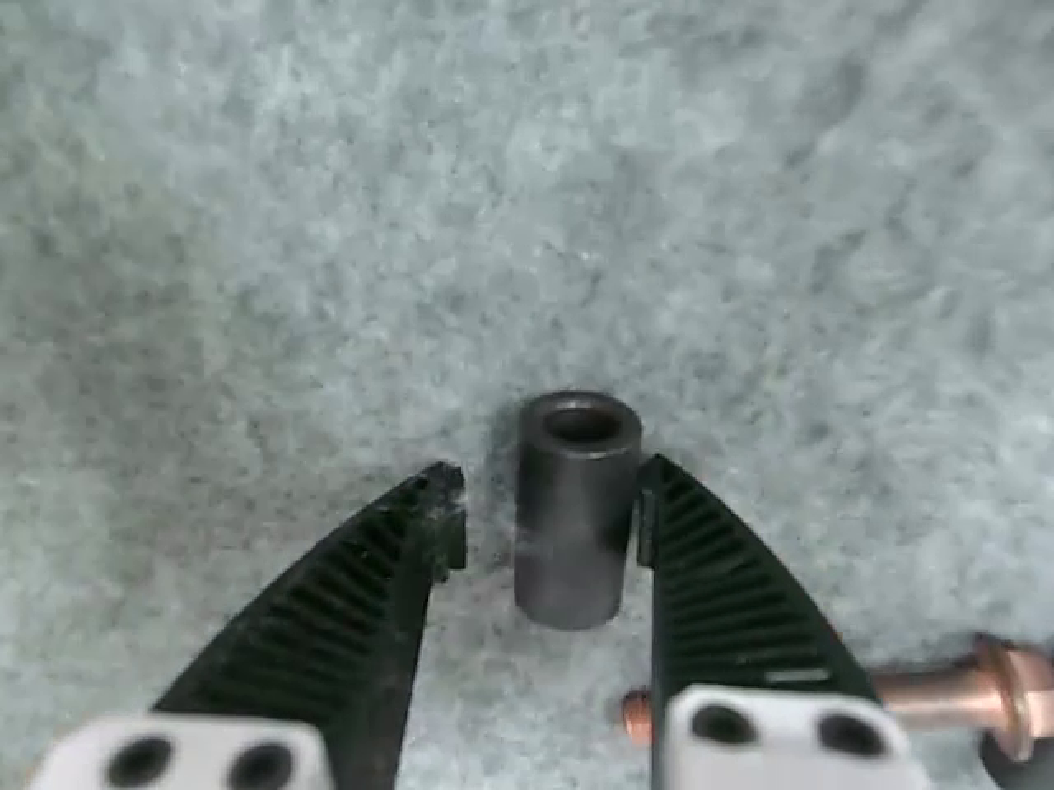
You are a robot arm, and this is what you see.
(1) How wide does the hand have to open to take the upright black sleeve seen at (575, 502)?
Solution: around 1.7 cm
(2) What's the biggest dimension of the upright black sleeve seen at (575, 502)?
Solution: around 3.9 cm
(3) Which object, the copper bolt seen at (964, 693) or the upright black sleeve seen at (575, 502), has more distance to the camera?
Solution: the copper bolt
